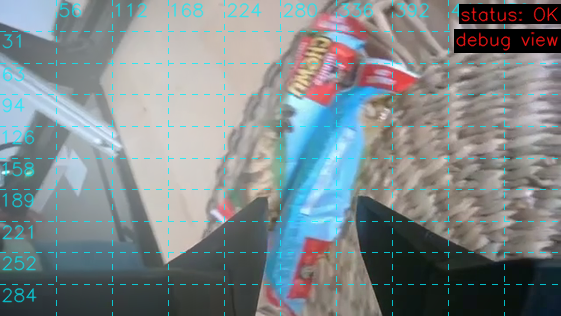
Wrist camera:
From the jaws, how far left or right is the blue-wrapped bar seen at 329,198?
Around 0.009 m right.

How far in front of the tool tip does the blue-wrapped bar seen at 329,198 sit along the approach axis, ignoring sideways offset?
0.024 m.

